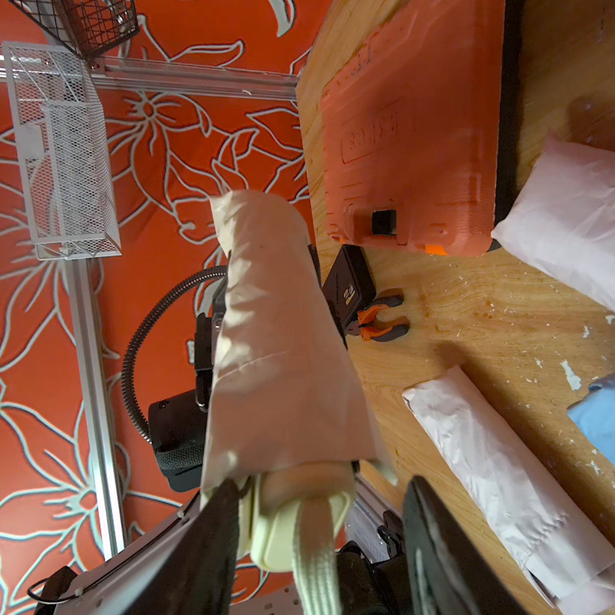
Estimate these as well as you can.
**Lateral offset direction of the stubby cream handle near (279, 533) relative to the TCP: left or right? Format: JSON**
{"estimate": "left"}

